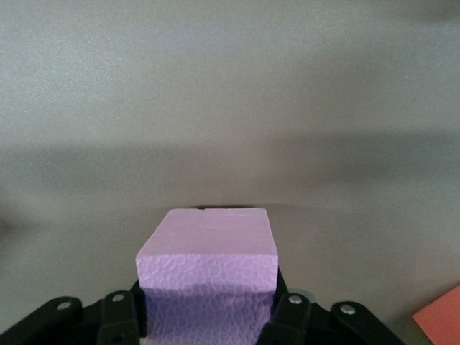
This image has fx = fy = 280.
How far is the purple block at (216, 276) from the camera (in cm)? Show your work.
Physical span ≈ 5.8 cm
Edges: (139, 276), (277, 276)
Span in pixels = 277 - 139 = 138 px
Distance = focal length * physical span / span in pixels = 280 * 5.8 / 138 = 11.8 cm
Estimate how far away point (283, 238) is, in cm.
19.4
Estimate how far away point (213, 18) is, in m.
0.159
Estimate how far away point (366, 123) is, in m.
0.174
